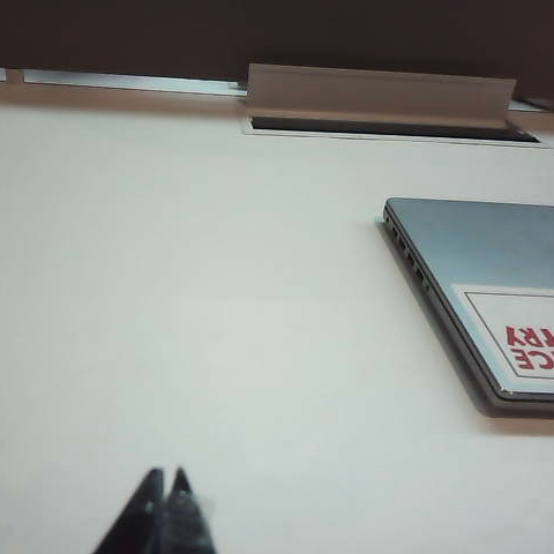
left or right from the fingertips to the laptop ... Right.
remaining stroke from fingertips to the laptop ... 27.4 centimetres.
